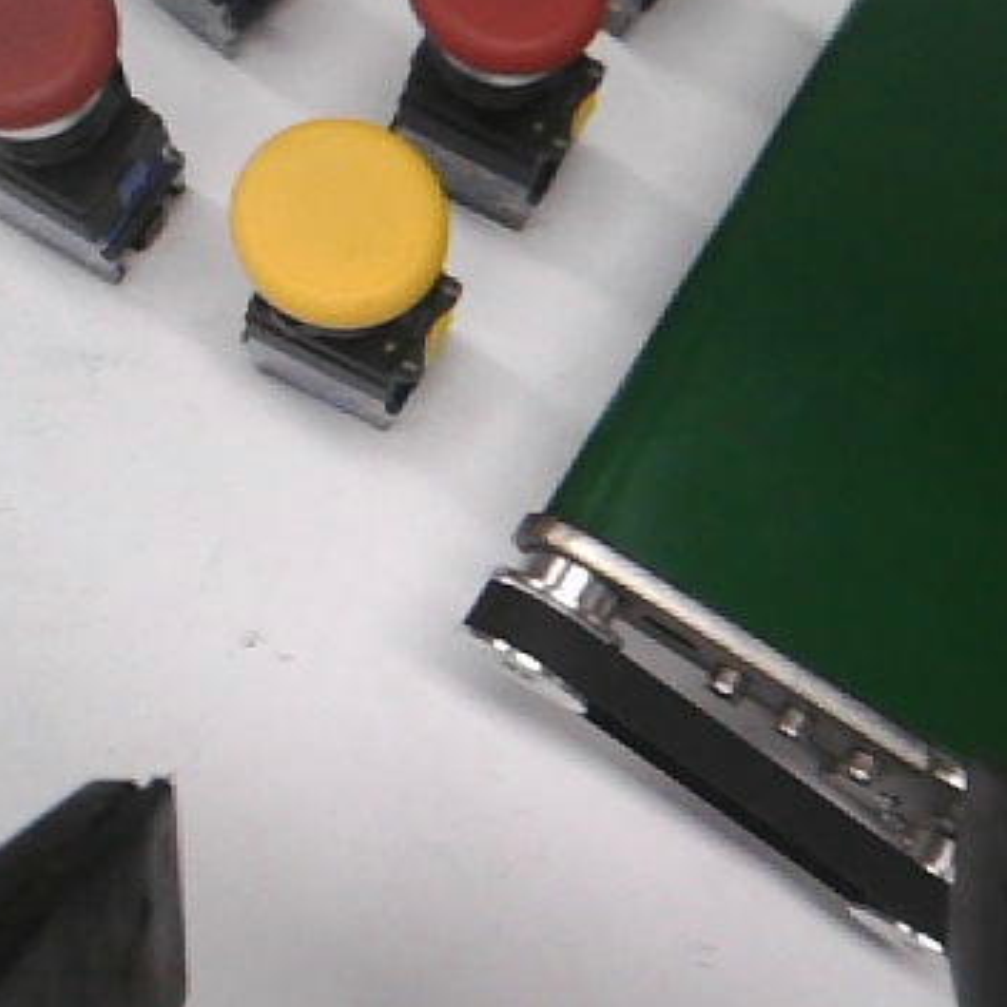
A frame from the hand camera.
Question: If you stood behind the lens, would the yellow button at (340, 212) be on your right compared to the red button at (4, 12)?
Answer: yes

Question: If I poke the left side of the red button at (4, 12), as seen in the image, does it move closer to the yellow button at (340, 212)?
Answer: yes

